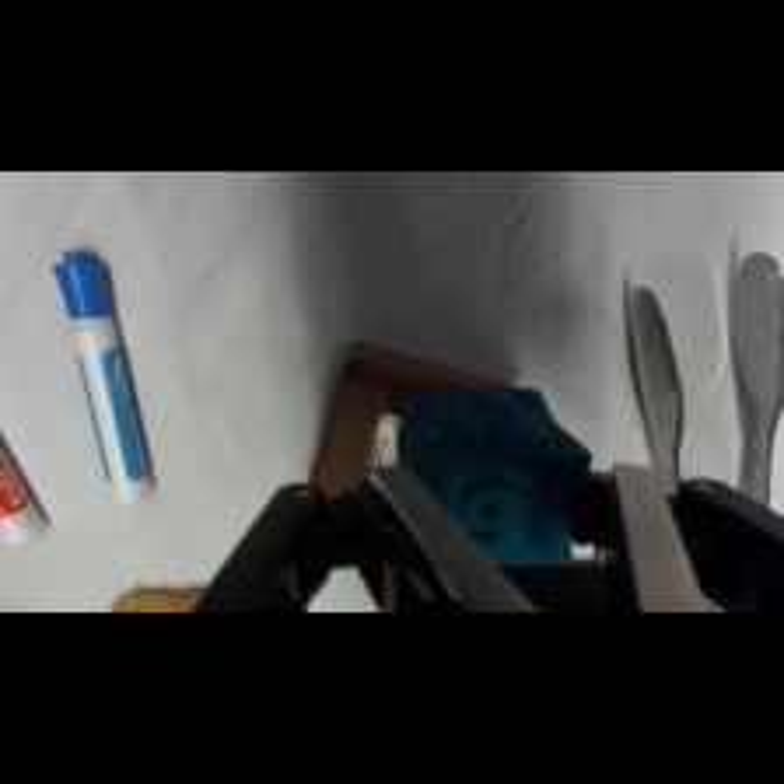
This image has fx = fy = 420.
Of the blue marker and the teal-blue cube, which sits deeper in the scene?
Probably the blue marker.
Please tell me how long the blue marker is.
Around 0.121 m long.
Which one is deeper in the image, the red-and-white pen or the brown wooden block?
the red-and-white pen
